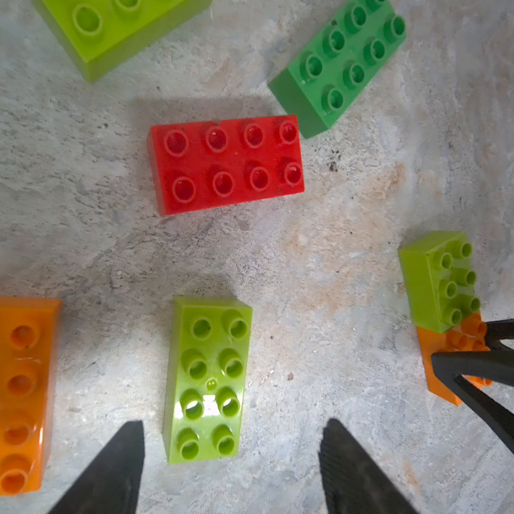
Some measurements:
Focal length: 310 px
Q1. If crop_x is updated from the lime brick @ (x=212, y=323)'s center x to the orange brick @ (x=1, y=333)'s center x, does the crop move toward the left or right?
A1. left

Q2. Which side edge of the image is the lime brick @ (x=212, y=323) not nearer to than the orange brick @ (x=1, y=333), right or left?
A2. left

